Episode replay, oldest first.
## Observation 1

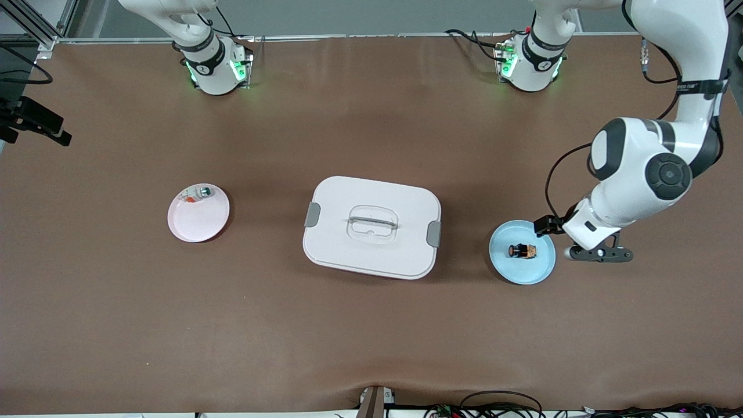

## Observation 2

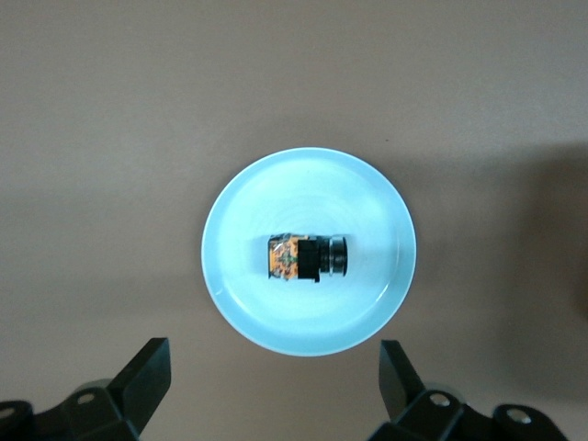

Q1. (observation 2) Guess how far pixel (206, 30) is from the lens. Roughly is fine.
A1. approx. 296 millimeters

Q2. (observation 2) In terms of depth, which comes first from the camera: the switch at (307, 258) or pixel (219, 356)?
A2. the switch at (307, 258)

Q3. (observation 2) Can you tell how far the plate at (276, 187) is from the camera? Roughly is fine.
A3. approx. 311 millimeters

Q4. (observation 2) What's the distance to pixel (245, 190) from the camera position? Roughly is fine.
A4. approx. 309 millimeters

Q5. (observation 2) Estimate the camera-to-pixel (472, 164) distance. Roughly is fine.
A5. approx. 320 millimeters

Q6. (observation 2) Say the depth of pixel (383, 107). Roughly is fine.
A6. approx. 309 millimeters

